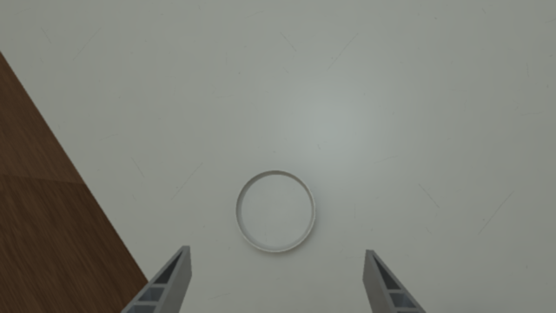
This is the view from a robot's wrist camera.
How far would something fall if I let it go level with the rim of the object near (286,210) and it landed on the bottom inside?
0.01 m
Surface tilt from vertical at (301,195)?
90°
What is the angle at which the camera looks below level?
77°
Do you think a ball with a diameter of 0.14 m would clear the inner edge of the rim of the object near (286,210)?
no
